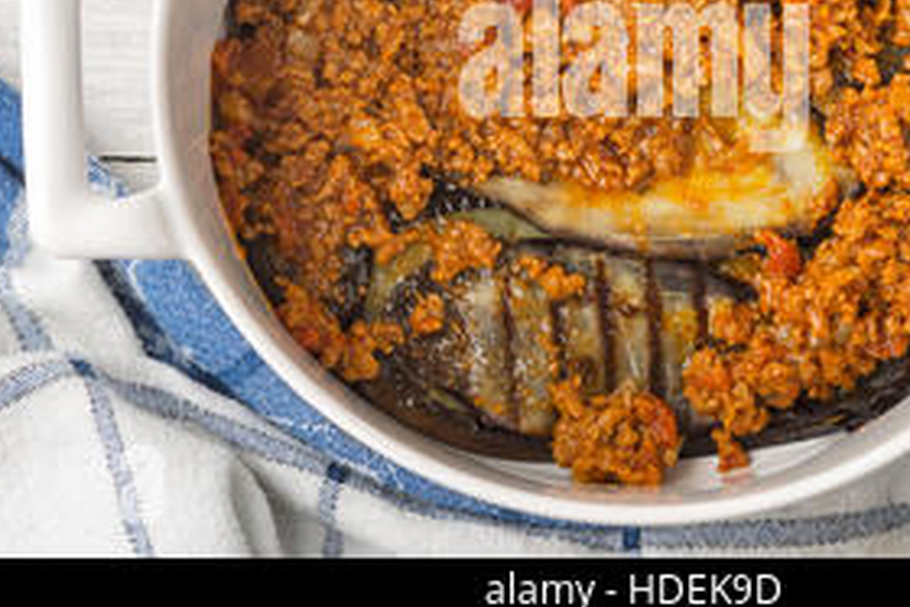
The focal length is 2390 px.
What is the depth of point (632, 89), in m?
0.641
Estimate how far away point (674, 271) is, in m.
0.649
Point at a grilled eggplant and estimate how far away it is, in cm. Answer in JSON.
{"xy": [537, 339], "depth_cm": 65.0}
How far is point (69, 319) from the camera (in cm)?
69.4
